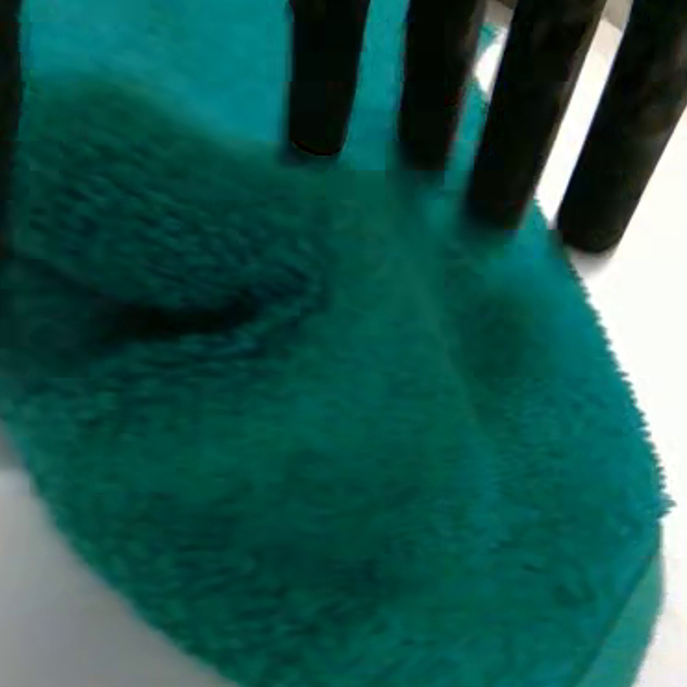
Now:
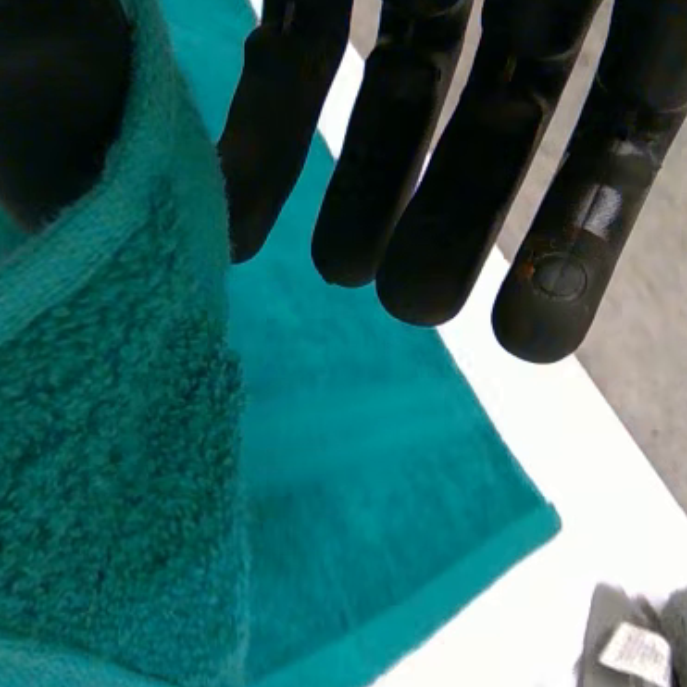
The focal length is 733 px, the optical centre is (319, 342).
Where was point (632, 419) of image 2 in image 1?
out of view
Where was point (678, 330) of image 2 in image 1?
out of view
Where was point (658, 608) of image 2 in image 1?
out of view
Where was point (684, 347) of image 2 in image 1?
out of view
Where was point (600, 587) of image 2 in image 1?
out of view
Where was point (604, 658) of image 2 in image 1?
out of view
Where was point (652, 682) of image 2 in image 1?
out of view
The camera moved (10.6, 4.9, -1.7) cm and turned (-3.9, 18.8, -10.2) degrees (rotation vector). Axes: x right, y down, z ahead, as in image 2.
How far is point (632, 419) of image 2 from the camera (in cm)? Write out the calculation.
Match in image 1: out of view, so can't triangulate
Estimated depth: about 63.7 cm
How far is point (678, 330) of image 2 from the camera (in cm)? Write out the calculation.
Match in image 1: out of view, so can't triangulate
Estimated depth: about 60.9 cm
